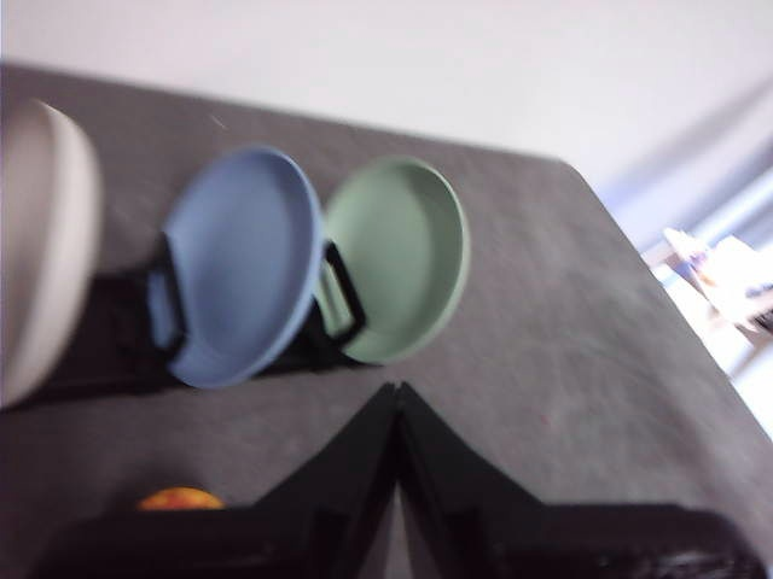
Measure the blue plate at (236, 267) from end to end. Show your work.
True size ~ 19.7 cm
Edge pixels: (200, 388), (273, 150)
Size in pixels = sqrt((273 - 200)**2 + (388 - 150)**2) = 249 px
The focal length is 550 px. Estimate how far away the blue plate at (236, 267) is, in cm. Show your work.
Depth = focal length * true size / size in pixels = 550 * 19.7 / 249 = 43.5 cm
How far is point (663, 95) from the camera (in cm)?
108.8
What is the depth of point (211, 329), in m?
0.46
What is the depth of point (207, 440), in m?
0.45
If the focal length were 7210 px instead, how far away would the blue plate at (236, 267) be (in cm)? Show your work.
Depth = focal length * true size / size in pixels = 7210 * 19.7 / 249 = 570.4 cm
